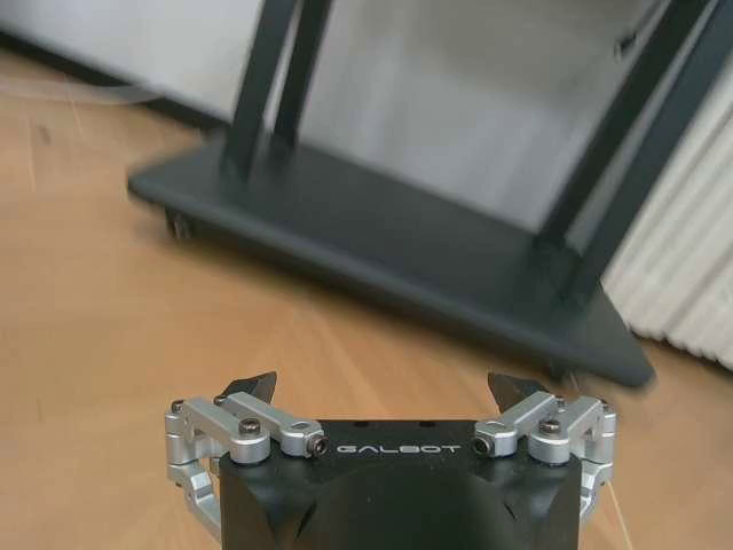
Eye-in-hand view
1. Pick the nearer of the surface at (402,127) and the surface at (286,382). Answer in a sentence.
In this photo, of the surface at (402,127) and the surface at (286,382), the one closer to the camera is the surface at (286,382).
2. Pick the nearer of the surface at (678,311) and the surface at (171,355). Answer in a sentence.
In this photo, of the surface at (678,311) and the surface at (171,355), the one closer to the camera is the surface at (171,355).
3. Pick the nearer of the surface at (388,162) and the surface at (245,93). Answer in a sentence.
In this photo, of the surface at (388,162) and the surface at (245,93), the one closer to the camera is the surface at (245,93).
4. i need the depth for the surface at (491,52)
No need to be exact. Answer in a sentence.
The camera sees the surface at (491,52) at a depth of 0.80 meters.
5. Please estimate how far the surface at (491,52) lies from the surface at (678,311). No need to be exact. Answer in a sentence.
The real-world distance between the surface at (491,52) and the surface at (678,311) is approximately 0.58 meters.
